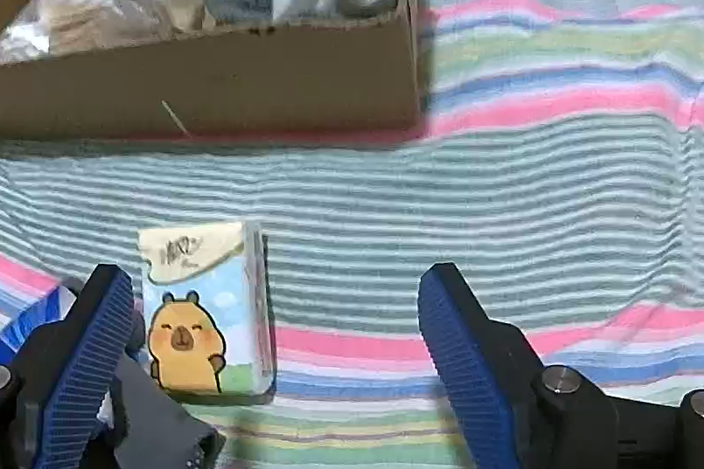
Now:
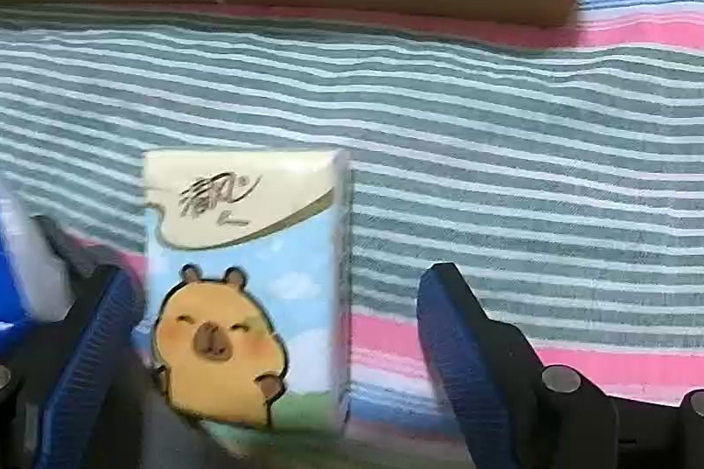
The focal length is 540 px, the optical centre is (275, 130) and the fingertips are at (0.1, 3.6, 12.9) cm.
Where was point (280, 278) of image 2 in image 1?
[216, 295]
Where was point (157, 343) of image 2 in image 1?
[151, 345]
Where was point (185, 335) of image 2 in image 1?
[166, 337]
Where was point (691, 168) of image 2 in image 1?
[505, 210]
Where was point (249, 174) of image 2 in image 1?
[196, 236]
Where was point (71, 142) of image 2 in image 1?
[95, 233]
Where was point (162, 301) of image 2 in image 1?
[152, 317]
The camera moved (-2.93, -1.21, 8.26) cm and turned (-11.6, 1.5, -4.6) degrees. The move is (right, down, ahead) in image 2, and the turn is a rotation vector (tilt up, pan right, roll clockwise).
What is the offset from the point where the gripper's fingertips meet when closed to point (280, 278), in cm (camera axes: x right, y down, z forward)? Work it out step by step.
Same point in image 1: (216, 295)
Lens distortion: small
Corrected for the turn = (216, 295) rotated by (11.6, -1.5, 4.6) degrees = (196, 176)
Parallax in y = 176 - 278 = -102 px
Pixels from centre = 176 - 130 = 46 px
Depth = (focal length · move down - pixels from centre · move ahead) / parallax = (540 · (-1.21) - 46 · 8.26) / (-102) = (-653.4 - 379.96) / (-102) = -1033.36 / (-102) = 10.1 cm
Right of the camera = (x - centre x) · depth / focal length = (280 - 275) · 10.1 / 540 = 0.1 cm
Down from the camera = (y - centre y) · depth / focal length = (278 - 130) · 10.1 / 540 = 2.8 cm
From the fingertips = (right, down, depth) - fingertips = (0.1, 2.8, 10.1) - (0.1, 3.6, 12.9) = (0.0, -0.8, -2.8) cm
Between the fingers? maybe
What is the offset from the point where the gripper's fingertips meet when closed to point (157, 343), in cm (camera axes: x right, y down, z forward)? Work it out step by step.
Same point in image 1: (151, 345)
Lens distortion: significant, but it mostly cancels in the depth
Corrected for the turn = (151, 345) rotated by (11.6, -1.5, 4.6) degrees = (131, 217)
Parallax in y = 217 - 343 = -126 px
Pixels from centre = 217 - 130 = 87 px
Depth = (focal length · move down - pixels from centre · move ahead) / parallax = (540 · (-1.21) - 87 · 8.26) / (-126) = (-653.4 - 718.62) / (-126) = -1372.02 / (-126) = 10.9 cm
Right of the camera ≈ -2.6 cm
Down from the camera ≈ 4.6 cm
From the fingertips = (right, down, depth) - fingertips = (-2.6, 4.6, 10.9) - (0.1, 3.6, 12.9) = (-2.7, 1.0, -2.0) cm
Between the fingers? maybe
